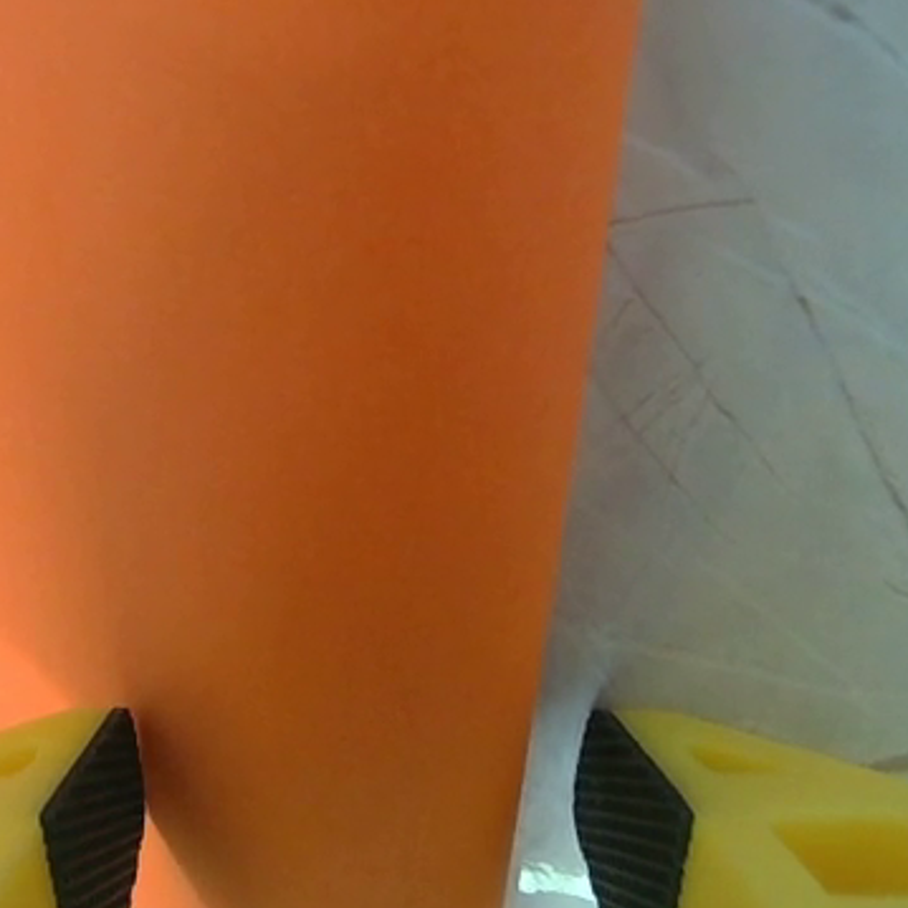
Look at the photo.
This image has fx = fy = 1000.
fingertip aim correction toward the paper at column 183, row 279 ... 16 millimeters left; 43 millimeters up
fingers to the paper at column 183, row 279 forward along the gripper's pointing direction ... 13 millimeters
